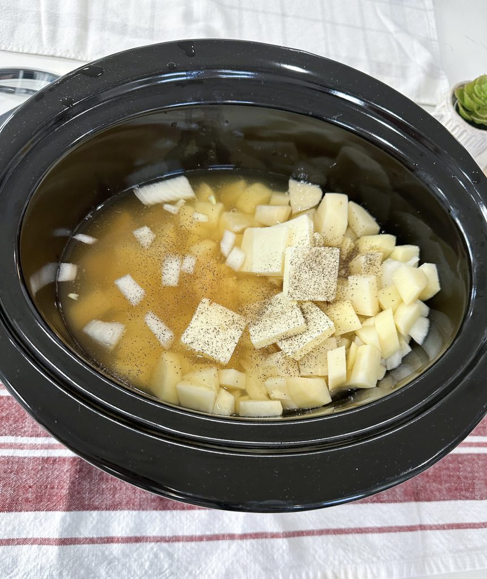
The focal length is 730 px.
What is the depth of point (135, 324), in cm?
43.9
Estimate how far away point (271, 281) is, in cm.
46.0
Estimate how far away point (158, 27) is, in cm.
54.7
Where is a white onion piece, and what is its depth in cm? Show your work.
Pixel: (165, 191)
Endpoints: (135, 195), (192, 188)
Size in the image = √((192 - 135)² + (195 - 188)²) = 57 px
Actual size ≈ 3.8 cm
Depth = focal length · actual size / size in the image = 730 · 3.8 / 57 = 48.7 cm
